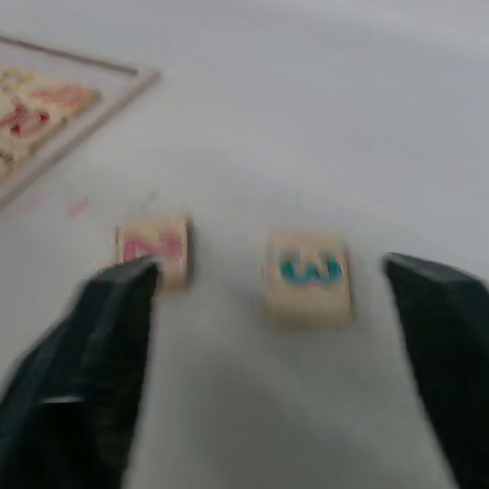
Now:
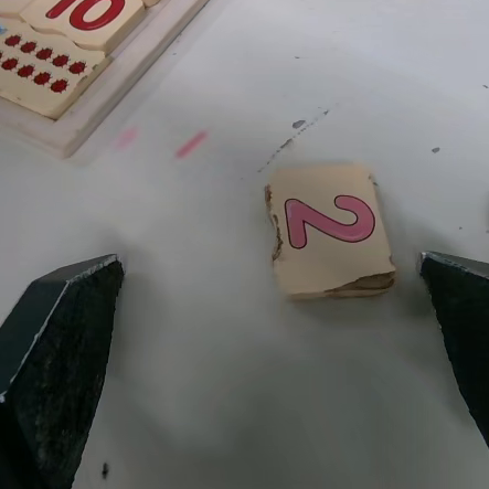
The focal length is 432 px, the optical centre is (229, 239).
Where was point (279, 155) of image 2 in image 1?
[135, 212]
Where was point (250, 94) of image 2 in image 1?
[124, 175]
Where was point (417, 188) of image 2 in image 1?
[223, 231]
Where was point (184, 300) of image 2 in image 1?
[51, 300]
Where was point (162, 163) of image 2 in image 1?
[55, 218]
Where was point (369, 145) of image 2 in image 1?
[197, 205]
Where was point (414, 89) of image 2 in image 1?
[235, 171]
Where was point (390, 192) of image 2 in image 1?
[203, 234]
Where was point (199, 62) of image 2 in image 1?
[95, 156]
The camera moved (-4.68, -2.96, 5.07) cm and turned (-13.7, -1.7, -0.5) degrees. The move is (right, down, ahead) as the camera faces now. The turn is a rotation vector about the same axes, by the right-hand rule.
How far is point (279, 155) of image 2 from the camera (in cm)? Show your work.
Same point in image 1: (135, 212)
Lens distortion: small
With the camera's turn undone = (135, 212) rotated by (13.7, 1.7, 0.5) degrees = (145, 104)
Parallax in x = 145 − 279 = -134 px
Pixels from centre = 145 − 229 = -84 px
Depth = (focal length × move right − pixels from centre × move ahead) / parallax = (432 × (-4.68) − (-84) × 5.07) / (-134) = (-2021.76 − (-425.88)) / (-134) = -1595.88 / (-134) = 11.9 cm
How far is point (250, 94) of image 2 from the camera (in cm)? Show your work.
Same point in image 1: (124, 175)
Lens distortion: small
With the camera's turn undone = (124, 175) rotated by (13.7, 1.7, 0.5) degrees = (132, 63)
Parallax in x = 132 − 250 = -118 px
Pixels from centre = 132 − 229 = -97 px
Depth = (focal length × move right − pixels from centre × move ahead) / parallax = (432 × (-4.68) − (-97) × 5.07) / (-118) = (-2021.76 − (-491.79)) / (-118) = -1529.97 / (-118) = 13.0 cm
